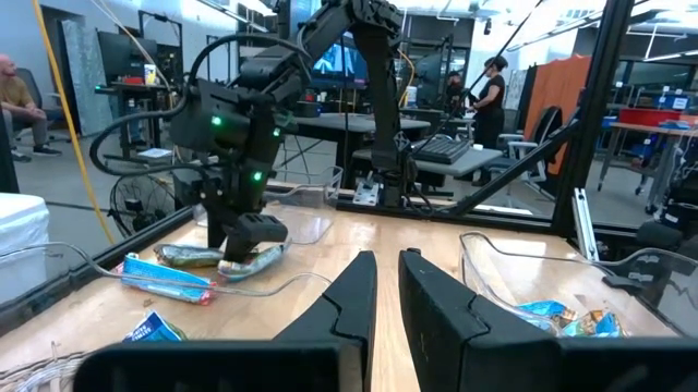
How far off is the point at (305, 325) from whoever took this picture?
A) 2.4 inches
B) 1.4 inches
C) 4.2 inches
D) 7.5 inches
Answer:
A)
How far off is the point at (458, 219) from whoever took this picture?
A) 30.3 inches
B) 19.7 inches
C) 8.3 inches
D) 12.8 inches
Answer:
A)
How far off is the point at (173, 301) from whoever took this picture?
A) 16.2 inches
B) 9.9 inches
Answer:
A)
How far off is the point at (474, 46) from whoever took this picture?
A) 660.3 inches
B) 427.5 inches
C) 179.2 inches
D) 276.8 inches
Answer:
C)
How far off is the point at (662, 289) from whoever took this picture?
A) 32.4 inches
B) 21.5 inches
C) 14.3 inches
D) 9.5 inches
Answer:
B)
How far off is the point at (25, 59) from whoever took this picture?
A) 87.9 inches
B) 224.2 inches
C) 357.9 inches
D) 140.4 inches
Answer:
D)
